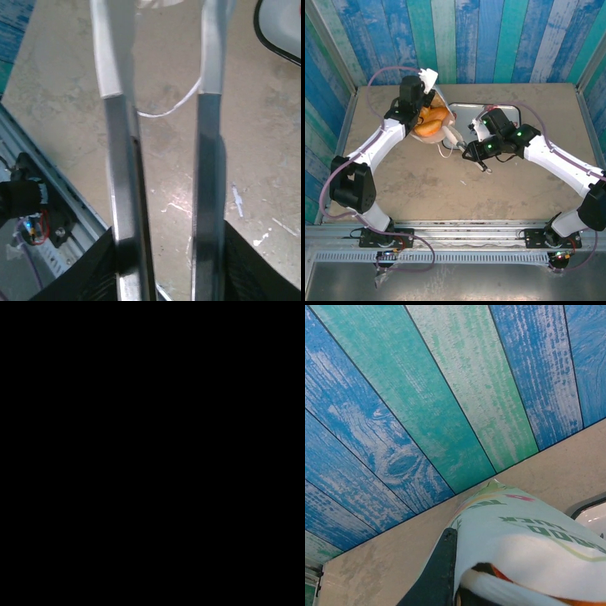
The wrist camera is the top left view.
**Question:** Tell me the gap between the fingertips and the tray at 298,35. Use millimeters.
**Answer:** 236mm

